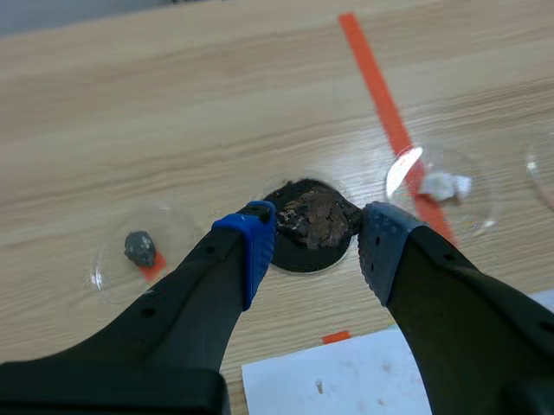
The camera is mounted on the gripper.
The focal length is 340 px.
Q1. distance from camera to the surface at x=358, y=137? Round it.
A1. I'd estimate 13 in.

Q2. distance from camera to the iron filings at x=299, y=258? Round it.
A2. I'd estimate 11 in.

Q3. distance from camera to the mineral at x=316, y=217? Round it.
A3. I'd estimate 6 in.

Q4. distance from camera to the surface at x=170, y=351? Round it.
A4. I'd estimate 3 in.

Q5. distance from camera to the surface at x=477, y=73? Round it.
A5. I'd estimate 14 in.

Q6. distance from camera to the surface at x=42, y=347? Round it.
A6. I'd estimate 10 in.

